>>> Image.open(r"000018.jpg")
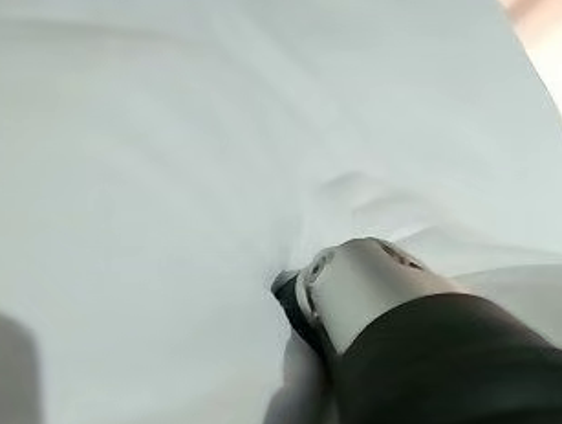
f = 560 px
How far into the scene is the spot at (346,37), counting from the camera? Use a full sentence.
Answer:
Looking through the camera, the spot at (346,37) is about 42.4 cm away.
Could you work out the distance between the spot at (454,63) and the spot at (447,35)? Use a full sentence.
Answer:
distance from the spot at (454,63) to the spot at (447,35) is roughly 3.0 cm
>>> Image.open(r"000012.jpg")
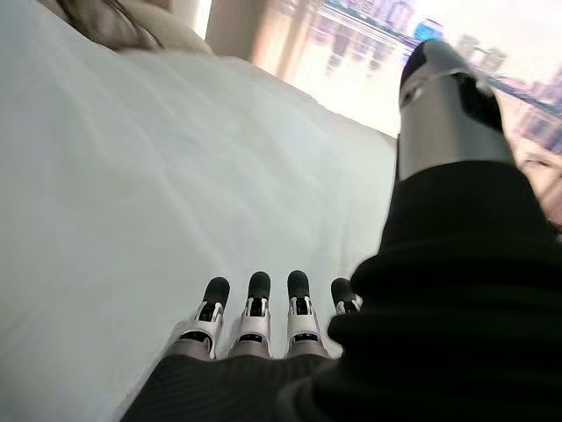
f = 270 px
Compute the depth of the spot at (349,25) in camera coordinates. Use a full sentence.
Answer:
The camera is separated from the spot at (349,25) by 235.1 cm.
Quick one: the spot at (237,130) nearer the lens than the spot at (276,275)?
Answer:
no
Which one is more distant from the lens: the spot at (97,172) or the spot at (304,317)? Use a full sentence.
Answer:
In this photo, of the spot at (97,172) and the spot at (304,317), the more distant one is the spot at (97,172).
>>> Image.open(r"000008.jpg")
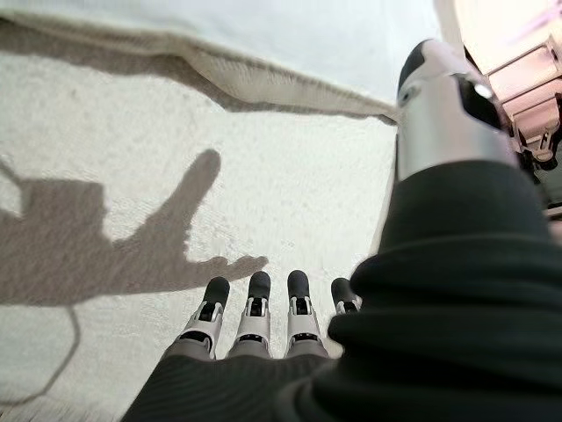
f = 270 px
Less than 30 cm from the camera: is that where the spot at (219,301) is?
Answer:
yes
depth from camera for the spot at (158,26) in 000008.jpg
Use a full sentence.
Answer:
Looking through the camera, the spot at (158,26) in 000008.jpg is about 14.4 cm away.
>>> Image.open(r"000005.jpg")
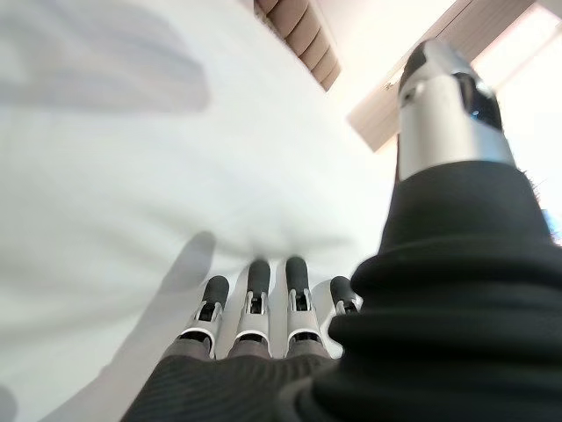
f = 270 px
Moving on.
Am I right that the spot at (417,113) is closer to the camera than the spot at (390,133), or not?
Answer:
yes
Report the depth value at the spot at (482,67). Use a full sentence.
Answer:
The scene depth at the spot at (482,67) is 271.3 cm.
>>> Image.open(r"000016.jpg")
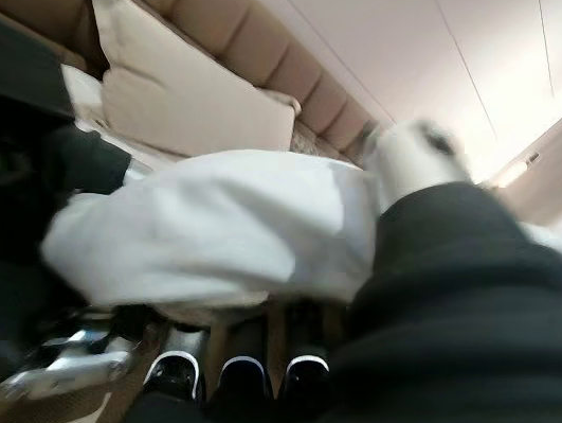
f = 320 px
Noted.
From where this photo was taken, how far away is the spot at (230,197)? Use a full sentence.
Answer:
The spot at (230,197) sits 8.3 cm from the camera.
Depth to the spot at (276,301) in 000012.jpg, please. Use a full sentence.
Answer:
The estimated depth of the spot at (276,301) in 000012.jpg from the camera is 28.3 cm.
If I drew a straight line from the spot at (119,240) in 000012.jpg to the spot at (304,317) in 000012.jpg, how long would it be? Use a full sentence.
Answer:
The actual distance between the spot at (119,240) in 000012.jpg and the spot at (304,317) in 000012.jpg is close to 25.2 cm.
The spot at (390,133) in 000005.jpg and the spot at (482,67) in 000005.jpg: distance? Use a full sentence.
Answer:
The direct distance between the spot at (390,133) in 000005.jpg and the spot at (482,67) in 000005.jpg works out to 104.1 cm.
